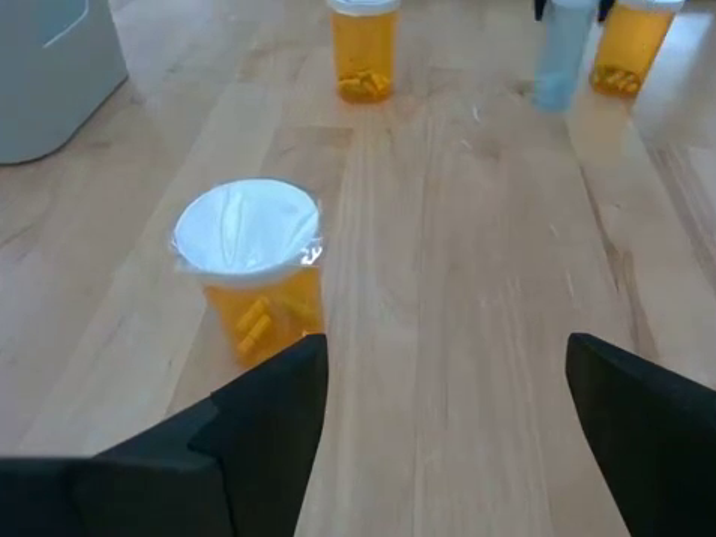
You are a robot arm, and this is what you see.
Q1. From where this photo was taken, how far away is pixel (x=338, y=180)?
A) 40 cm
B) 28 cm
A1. B) 28 cm

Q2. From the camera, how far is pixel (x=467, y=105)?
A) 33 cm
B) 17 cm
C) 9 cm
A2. A) 33 cm

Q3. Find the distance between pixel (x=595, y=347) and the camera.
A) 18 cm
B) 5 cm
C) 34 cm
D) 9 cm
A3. D) 9 cm

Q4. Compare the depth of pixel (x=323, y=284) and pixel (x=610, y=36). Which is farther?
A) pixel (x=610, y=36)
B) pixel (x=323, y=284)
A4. A) pixel (x=610, y=36)

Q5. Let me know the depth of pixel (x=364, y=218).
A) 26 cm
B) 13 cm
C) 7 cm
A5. A) 26 cm

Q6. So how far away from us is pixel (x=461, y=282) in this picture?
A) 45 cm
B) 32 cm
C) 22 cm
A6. C) 22 cm

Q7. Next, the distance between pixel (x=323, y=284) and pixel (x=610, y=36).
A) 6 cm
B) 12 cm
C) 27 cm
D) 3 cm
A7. C) 27 cm

